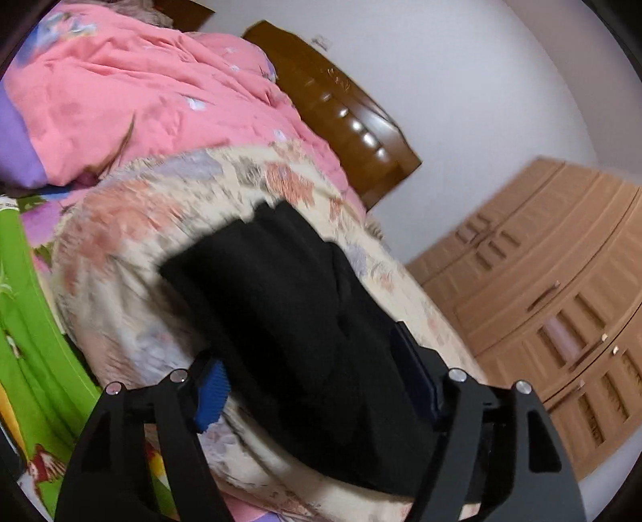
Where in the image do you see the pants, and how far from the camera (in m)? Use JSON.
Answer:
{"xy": [289, 321], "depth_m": 0.095}

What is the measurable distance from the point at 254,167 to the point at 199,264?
17.8cm

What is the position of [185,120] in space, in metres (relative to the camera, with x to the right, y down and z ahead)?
(-0.219, -0.235, 0.309)

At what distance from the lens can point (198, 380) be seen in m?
0.074

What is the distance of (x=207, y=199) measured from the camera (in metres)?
0.138

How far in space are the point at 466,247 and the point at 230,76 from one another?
1.735 metres

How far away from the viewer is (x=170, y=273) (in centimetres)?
8.8

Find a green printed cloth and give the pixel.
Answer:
(24,321)

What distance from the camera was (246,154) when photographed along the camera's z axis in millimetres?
248

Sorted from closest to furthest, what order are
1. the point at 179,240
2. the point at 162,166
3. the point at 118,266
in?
the point at 118,266 < the point at 179,240 < the point at 162,166

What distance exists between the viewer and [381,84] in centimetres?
146.1

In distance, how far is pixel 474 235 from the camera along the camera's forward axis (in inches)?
61.46

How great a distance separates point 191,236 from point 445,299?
60.54 inches

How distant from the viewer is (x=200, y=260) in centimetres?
9.0

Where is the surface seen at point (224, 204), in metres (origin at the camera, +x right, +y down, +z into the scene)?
(-0.063, -0.040, 0.151)

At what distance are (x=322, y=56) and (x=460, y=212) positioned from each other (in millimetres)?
1665

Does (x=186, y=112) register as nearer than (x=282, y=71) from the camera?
Yes

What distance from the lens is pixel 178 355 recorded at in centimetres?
8.8

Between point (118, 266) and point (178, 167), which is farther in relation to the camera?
point (178, 167)
